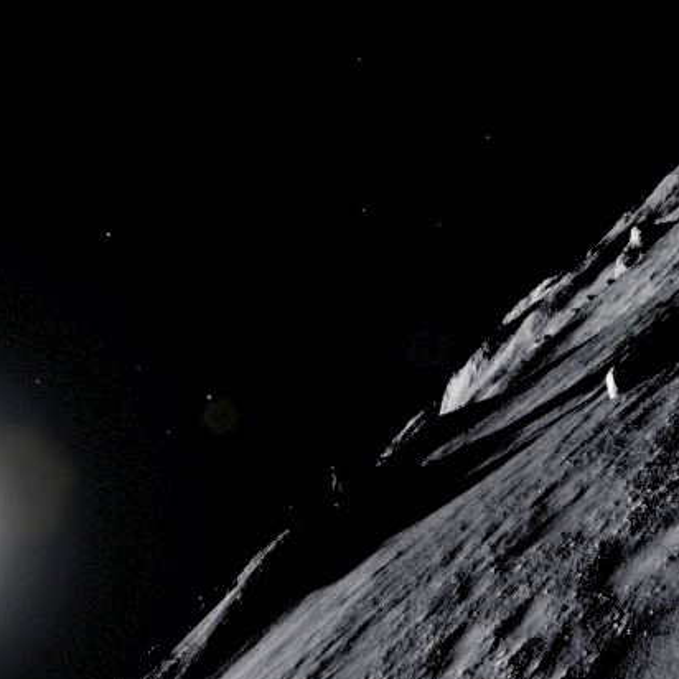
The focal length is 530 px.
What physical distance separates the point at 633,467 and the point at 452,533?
17.7ft

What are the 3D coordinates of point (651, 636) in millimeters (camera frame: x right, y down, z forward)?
(2257, 2185, 3770)

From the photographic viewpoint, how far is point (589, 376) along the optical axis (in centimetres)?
2231

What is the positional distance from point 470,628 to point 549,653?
187cm

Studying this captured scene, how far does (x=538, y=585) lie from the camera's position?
5980 millimetres

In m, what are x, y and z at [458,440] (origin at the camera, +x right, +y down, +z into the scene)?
(9.63, 8.61, 43.07)

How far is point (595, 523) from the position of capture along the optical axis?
654 centimetres

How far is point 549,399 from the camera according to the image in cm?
2456

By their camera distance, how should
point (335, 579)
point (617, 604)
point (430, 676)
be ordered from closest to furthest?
point (617, 604), point (430, 676), point (335, 579)

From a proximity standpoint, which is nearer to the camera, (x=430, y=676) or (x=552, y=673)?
(x=552, y=673)

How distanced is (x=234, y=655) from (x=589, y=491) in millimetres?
16580

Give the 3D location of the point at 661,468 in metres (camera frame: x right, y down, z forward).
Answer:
(4.02, 1.68, 6.73)

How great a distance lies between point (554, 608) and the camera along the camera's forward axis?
5185 mm

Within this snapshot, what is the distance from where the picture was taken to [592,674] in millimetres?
3805

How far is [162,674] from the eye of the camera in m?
24.6

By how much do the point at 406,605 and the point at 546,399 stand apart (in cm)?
1883

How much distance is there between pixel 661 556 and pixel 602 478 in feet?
11.2

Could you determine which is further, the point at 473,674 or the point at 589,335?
the point at 589,335

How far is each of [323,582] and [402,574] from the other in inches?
344

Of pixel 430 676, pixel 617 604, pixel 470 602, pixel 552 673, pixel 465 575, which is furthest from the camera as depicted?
pixel 465 575

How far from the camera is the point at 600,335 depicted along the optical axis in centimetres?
4560

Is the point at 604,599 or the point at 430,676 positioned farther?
the point at 430,676

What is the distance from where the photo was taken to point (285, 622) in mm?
17418
